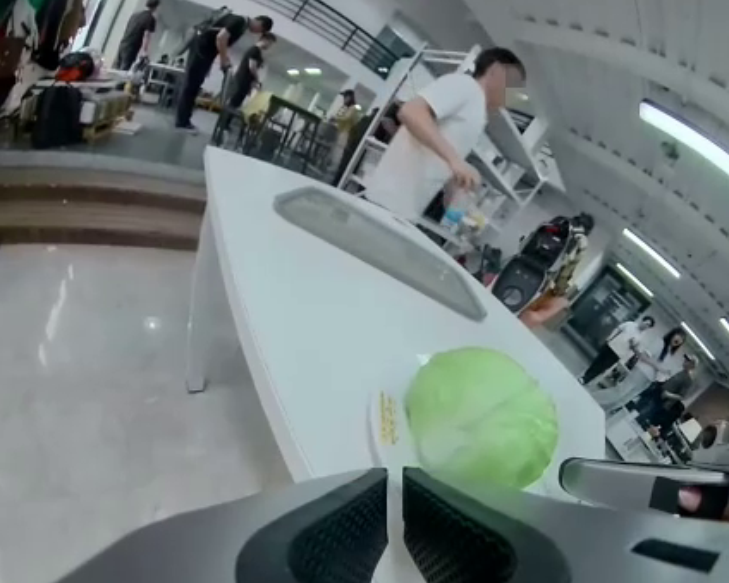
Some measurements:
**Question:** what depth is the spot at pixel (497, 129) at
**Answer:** roughly 87.9 inches

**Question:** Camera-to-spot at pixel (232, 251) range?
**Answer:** roughly 8.3 inches

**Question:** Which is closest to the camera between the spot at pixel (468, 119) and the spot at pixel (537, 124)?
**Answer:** the spot at pixel (468, 119)

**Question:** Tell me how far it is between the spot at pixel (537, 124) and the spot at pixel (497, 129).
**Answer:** roughly 45.3 inches

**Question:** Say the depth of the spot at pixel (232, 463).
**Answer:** roughly 26.4 inches

